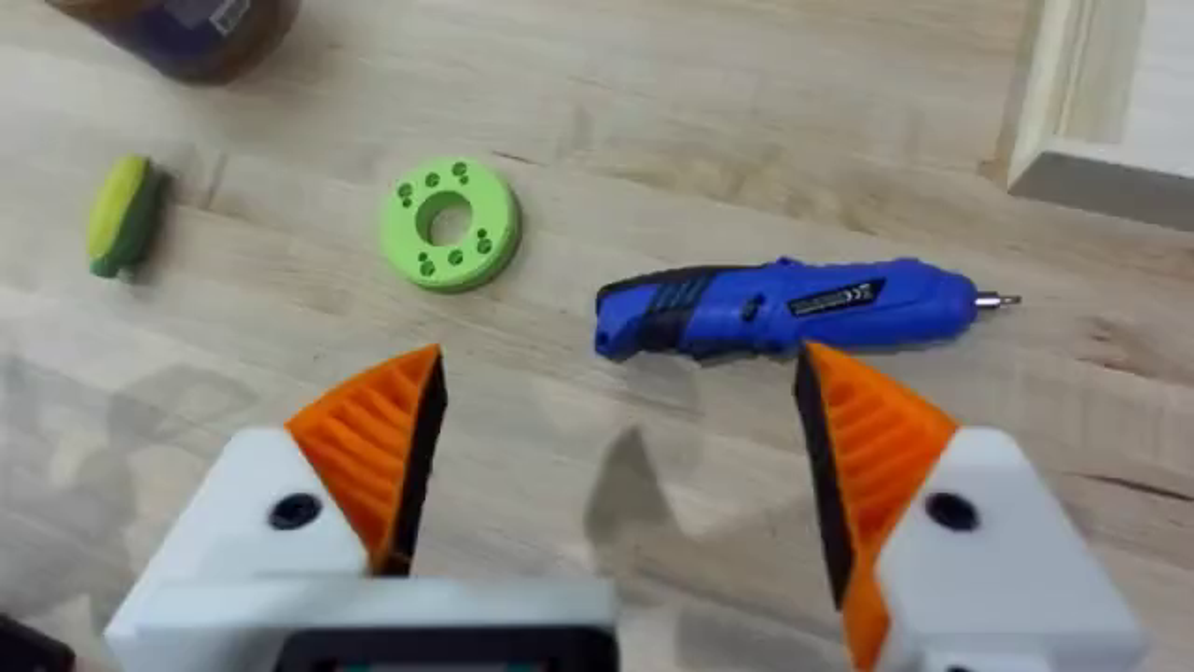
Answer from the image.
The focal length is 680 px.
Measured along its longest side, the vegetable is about 9 cm.
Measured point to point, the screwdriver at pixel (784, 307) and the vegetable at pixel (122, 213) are 44 cm apart.
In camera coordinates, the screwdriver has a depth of 36 cm.
